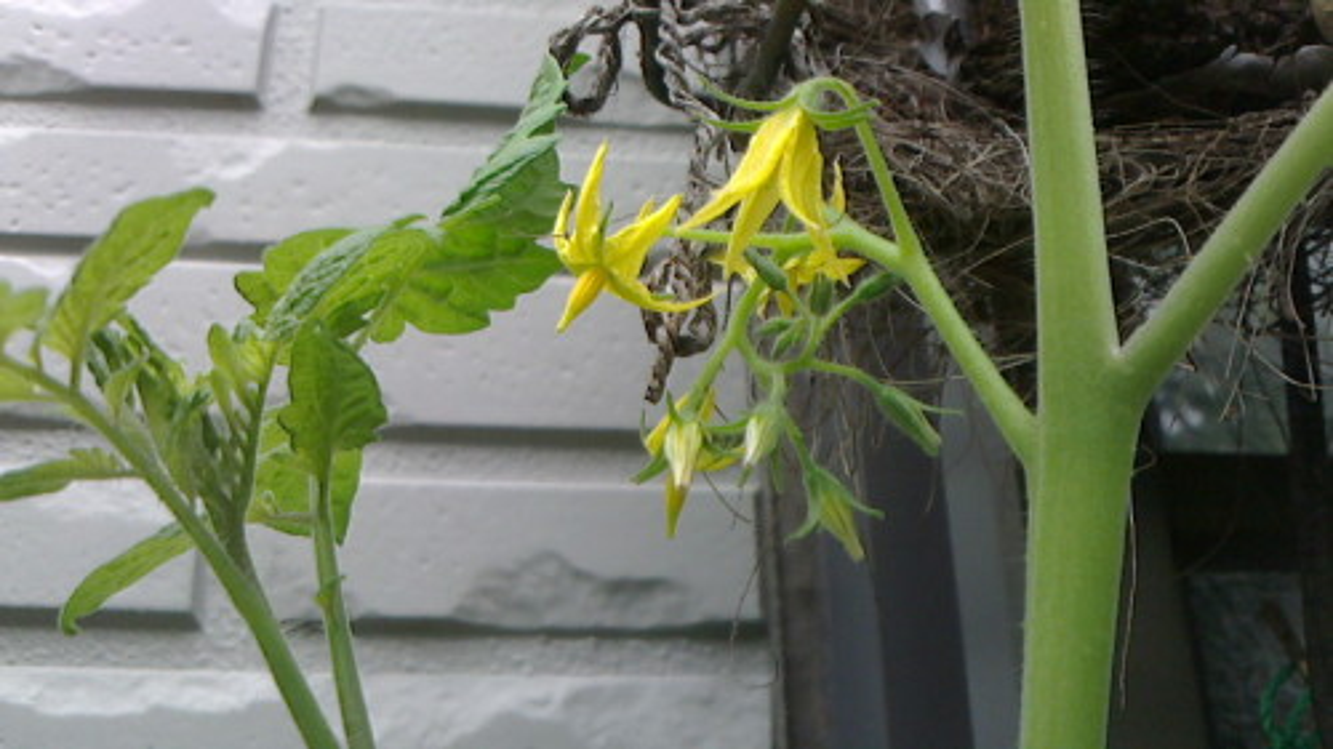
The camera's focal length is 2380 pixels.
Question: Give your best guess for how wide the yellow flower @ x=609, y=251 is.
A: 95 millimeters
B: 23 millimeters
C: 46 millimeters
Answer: B

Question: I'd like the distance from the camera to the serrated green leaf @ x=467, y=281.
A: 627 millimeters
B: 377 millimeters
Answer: B

